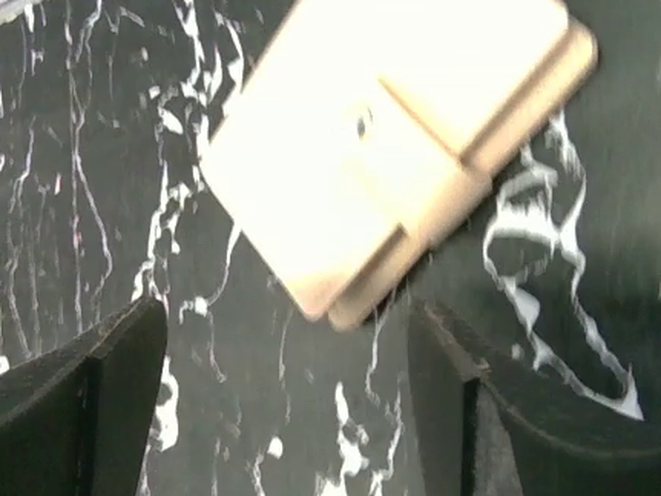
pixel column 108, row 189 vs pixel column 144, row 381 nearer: pixel column 144, row 381
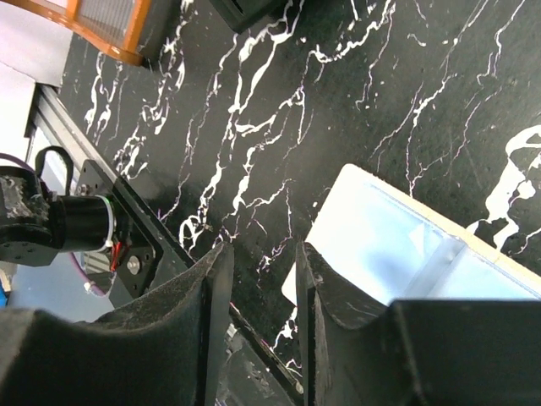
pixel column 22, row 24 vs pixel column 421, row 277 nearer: pixel column 421, row 277
